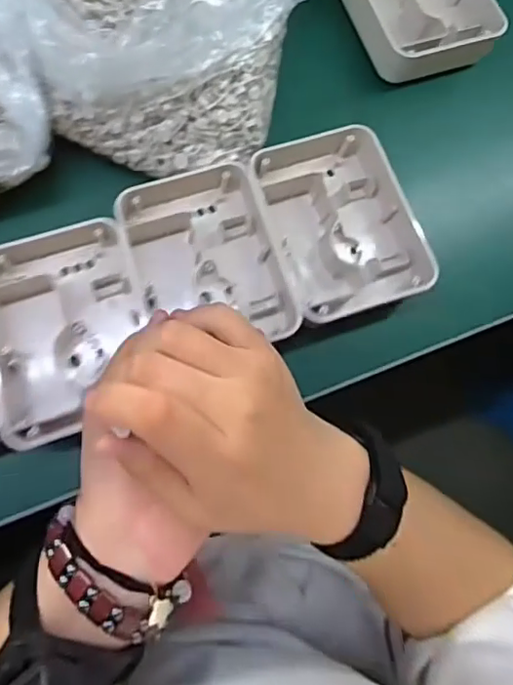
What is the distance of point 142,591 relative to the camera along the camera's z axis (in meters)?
0.268

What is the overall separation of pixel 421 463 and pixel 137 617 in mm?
997

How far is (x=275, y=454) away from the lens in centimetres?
26.2

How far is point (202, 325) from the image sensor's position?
252mm

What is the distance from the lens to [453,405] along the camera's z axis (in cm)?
113.3

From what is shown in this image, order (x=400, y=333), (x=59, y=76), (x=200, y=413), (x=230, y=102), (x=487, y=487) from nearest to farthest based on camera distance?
(x=200, y=413) < (x=59, y=76) < (x=230, y=102) < (x=400, y=333) < (x=487, y=487)

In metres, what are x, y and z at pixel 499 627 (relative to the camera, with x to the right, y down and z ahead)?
(0.117, 0.132, 0.339)

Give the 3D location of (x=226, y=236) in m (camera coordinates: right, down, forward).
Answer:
(-0.022, -0.079, 0.393)

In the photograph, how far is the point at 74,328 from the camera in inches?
14.74

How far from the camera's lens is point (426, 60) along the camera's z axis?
411 millimetres

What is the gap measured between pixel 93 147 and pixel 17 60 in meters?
0.080

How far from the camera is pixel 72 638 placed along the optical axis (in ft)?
0.888

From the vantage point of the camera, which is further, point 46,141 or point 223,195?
point 223,195

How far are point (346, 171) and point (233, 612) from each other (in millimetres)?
334

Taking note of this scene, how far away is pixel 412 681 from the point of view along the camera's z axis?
1.267ft

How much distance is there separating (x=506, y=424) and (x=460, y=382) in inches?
3.68

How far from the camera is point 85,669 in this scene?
25.6 cm

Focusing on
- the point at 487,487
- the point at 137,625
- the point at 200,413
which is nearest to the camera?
the point at 200,413

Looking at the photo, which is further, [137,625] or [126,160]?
[126,160]

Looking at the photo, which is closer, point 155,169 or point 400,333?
point 155,169

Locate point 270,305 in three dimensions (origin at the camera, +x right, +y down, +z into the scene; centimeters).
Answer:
(0.8, -3.0, 39.5)

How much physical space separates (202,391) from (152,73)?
218 millimetres

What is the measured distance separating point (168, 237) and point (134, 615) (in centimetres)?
22.8
